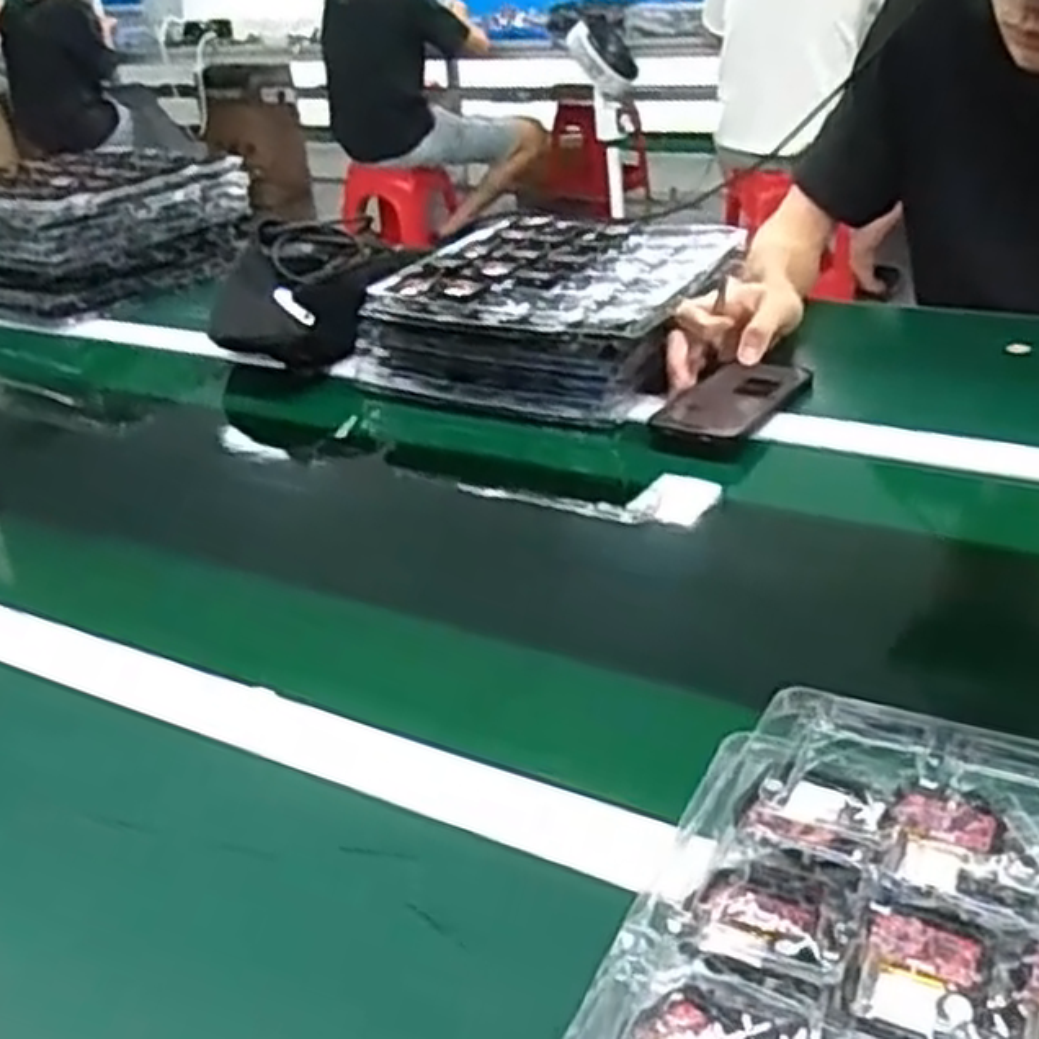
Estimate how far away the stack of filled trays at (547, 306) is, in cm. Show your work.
Endpoints: (352, 378), (745, 234)
True size ≈ 38.9 cm
Size in the image = sqrt((745 - 352)^2 + (378 - 234)^2) = 419 px
Focal length ≈ 1110 px
Distance from the camera = focal length * true size / size in the image = 1110 * 38.9 / 419 = 103.1 cm
